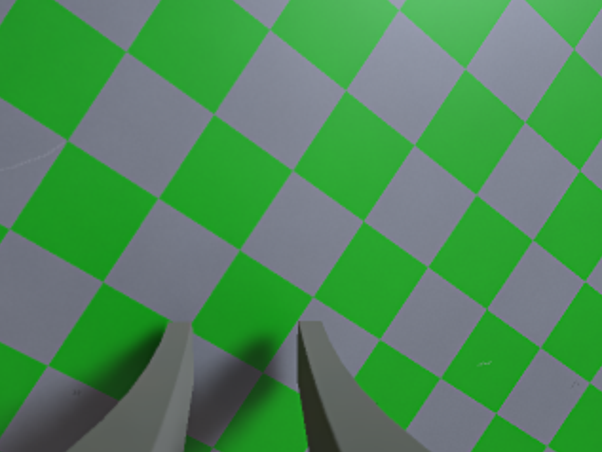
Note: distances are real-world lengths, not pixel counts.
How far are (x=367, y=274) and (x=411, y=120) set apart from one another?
3.8 centimetres

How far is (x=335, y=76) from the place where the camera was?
11.8 centimetres

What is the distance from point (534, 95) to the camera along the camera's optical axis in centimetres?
13.5

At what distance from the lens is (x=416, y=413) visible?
140 millimetres

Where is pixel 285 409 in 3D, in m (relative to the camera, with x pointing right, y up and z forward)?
(-0.004, -0.045, 0.128)

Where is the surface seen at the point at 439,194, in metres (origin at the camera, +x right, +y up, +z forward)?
(0.033, 0.008, 0.131)

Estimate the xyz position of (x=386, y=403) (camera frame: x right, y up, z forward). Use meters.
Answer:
(0.022, -0.046, 0.137)

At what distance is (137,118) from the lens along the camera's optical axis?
106 millimetres

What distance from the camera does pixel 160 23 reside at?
0.104m

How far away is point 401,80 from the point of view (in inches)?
4.84

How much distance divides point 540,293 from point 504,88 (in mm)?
55

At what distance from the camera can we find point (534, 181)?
139 mm

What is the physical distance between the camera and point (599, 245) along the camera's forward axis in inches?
5.88

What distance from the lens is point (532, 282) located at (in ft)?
0.474
